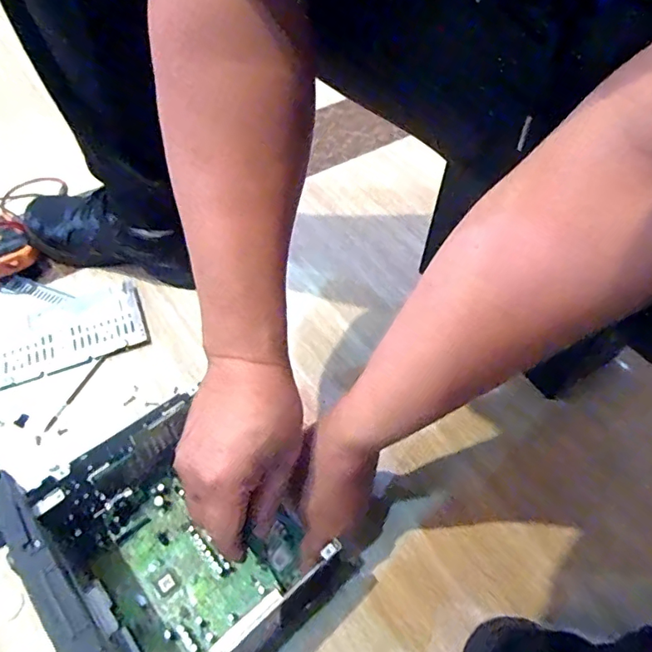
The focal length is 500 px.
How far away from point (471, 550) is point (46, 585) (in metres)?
0.346

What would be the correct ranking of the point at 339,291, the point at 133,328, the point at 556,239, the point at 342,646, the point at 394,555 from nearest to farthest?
the point at 556,239 → the point at 342,646 → the point at 394,555 → the point at 133,328 → the point at 339,291

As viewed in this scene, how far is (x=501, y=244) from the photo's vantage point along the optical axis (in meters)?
0.240

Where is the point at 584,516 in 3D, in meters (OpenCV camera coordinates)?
(0.245, 0.181, 0.476)

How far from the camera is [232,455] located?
286 mm

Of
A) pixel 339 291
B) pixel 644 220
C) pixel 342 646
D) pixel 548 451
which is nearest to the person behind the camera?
pixel 644 220

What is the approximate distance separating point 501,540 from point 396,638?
131 millimetres

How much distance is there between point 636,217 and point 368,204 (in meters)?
0.555

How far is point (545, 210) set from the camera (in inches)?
8.70

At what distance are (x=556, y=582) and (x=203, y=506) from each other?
1.096 ft

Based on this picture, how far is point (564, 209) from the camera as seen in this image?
8.46 inches

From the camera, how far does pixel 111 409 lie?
52.9cm

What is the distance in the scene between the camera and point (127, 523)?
44.3cm

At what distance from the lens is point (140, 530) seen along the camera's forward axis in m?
0.440

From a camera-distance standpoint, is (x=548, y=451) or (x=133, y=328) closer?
(x=548, y=451)

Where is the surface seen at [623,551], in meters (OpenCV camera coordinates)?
(0.268, 0.204, 0.453)

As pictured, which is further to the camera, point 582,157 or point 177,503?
point 177,503

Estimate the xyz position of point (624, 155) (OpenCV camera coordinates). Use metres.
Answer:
(0.116, -0.067, 0.195)

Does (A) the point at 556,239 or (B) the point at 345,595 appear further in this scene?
(B) the point at 345,595

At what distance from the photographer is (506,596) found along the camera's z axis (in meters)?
0.436

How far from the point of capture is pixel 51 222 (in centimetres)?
62.4

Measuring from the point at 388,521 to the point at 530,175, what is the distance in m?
0.350

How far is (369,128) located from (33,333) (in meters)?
0.609
